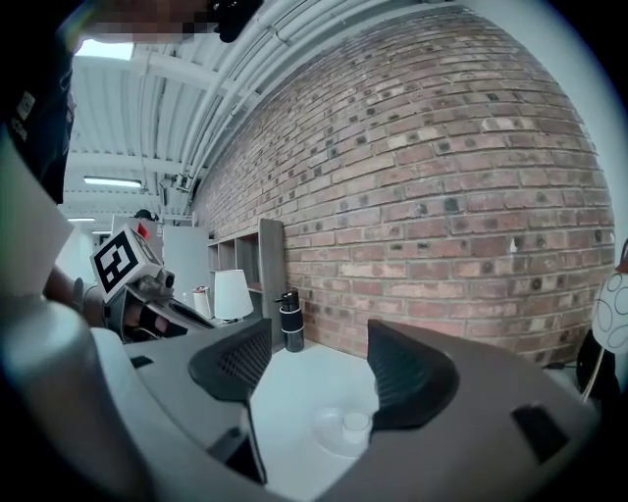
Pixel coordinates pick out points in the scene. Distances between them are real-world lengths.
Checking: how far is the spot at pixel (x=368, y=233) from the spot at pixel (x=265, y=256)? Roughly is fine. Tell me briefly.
Straight line: 44 cm.
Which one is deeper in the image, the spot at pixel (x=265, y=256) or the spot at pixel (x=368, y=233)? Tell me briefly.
It's the spot at pixel (x=265, y=256).
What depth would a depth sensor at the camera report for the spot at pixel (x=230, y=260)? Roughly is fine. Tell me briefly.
Its depth is about 100 cm.
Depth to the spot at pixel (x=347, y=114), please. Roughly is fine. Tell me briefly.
That's 49 cm.
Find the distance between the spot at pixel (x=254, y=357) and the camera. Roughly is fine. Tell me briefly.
The camera is 7 cm from the spot at pixel (x=254, y=357).
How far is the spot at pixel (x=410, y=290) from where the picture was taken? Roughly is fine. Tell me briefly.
39 cm.
